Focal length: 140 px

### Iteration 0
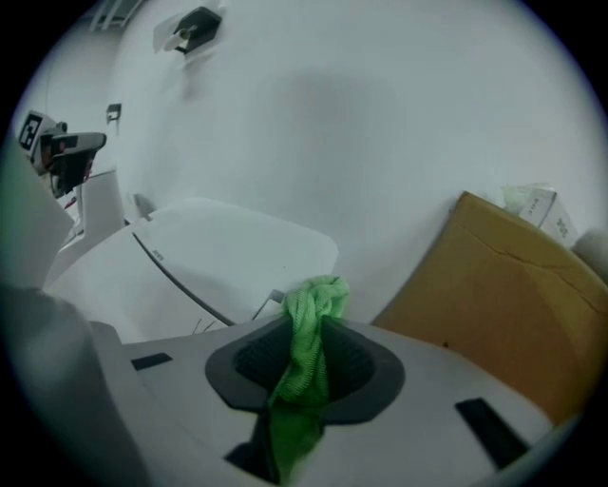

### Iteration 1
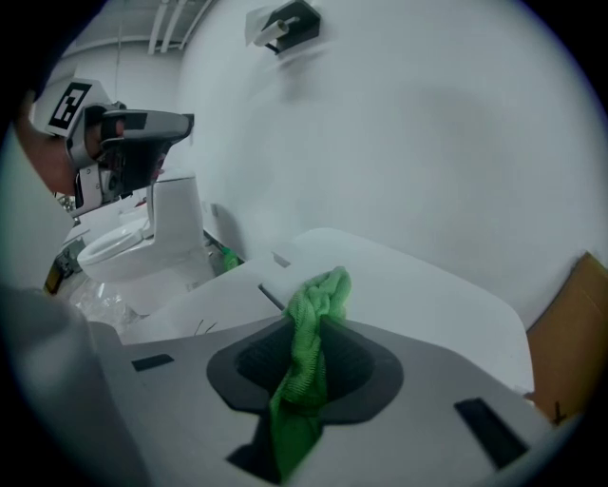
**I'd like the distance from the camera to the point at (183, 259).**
Approximately 0.604 m.

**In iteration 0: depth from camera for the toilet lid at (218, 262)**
Around 0.162 m.

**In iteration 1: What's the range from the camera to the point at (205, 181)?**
Its depth is about 0.897 m.

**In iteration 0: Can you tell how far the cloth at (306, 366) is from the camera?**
It's 0.090 m away.

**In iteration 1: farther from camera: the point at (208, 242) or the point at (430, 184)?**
The point at (208, 242) is further.

